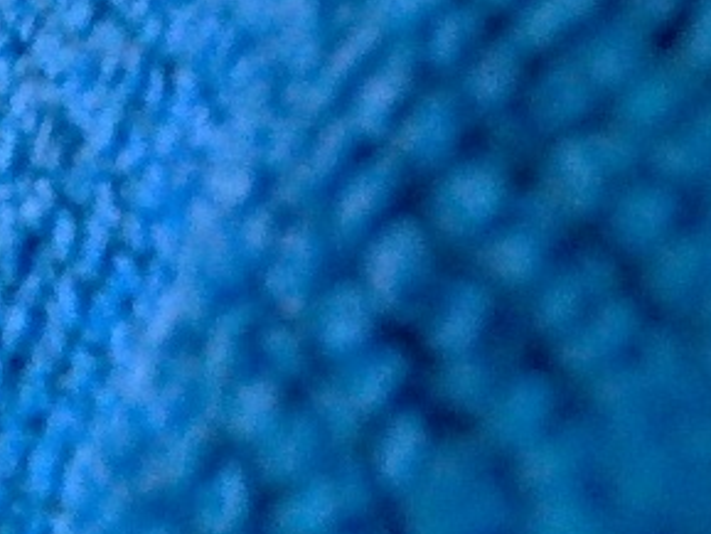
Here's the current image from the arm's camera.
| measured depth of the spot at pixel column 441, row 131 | 2 inches |
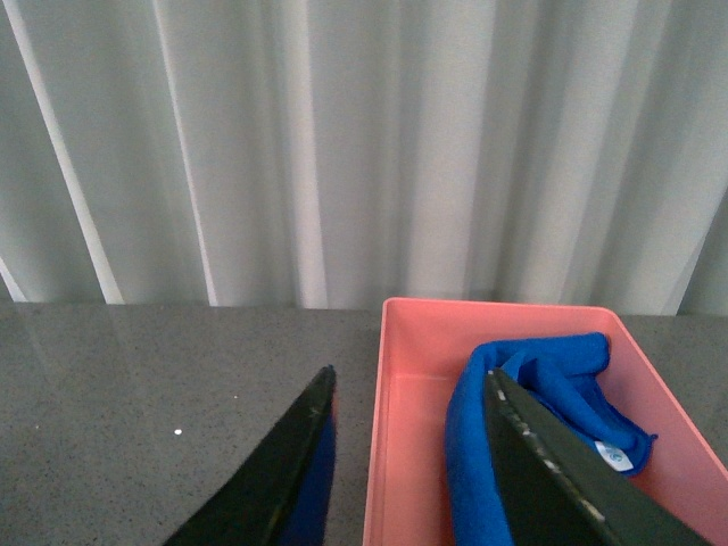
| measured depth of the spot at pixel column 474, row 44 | 19 inches |
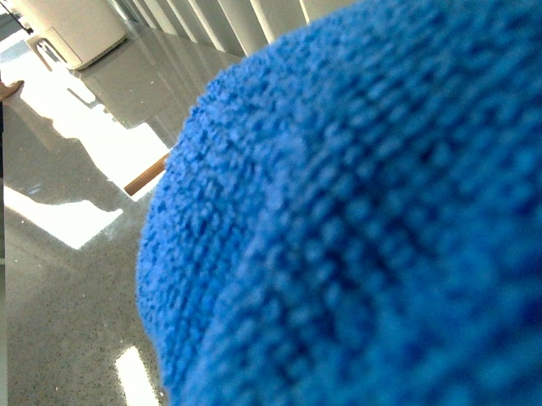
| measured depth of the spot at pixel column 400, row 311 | 2 inches |
